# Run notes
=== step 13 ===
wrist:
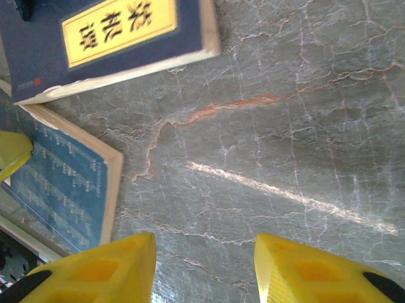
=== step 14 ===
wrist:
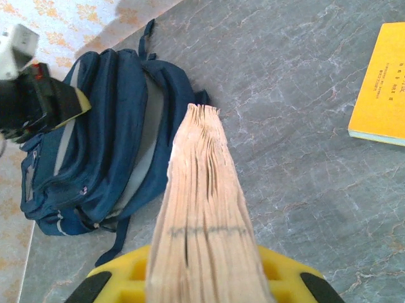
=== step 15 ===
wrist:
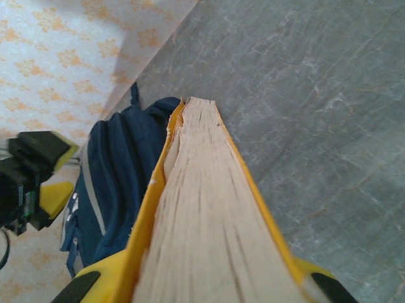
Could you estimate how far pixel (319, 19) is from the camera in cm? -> Approx. 33.1 cm.
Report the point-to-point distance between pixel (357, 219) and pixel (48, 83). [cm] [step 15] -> Approx. 70.6 cm.
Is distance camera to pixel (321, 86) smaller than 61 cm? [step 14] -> Yes.
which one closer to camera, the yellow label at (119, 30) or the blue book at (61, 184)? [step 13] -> The yellow label.
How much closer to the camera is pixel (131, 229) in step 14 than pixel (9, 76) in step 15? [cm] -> 13.4 cm.
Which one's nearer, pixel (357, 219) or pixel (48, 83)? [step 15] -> Pixel (357, 219).
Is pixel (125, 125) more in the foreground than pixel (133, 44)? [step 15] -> Yes.
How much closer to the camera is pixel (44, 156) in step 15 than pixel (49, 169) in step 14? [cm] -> 7.9 cm.
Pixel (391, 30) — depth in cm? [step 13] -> Approx. 9.8 cm.
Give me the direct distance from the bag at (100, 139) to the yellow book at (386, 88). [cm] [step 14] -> Approx. 35.8 cm.
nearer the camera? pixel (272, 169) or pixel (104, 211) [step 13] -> Pixel (272, 169).
